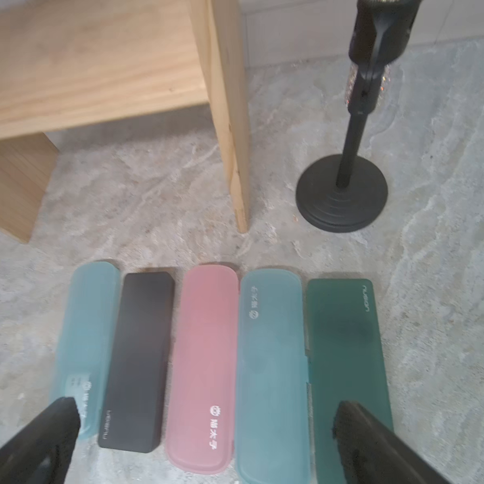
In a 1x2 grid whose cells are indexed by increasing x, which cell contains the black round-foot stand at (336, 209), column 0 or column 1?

column 1

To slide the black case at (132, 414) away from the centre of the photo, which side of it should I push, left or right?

right

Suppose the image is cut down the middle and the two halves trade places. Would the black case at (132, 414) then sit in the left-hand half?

no

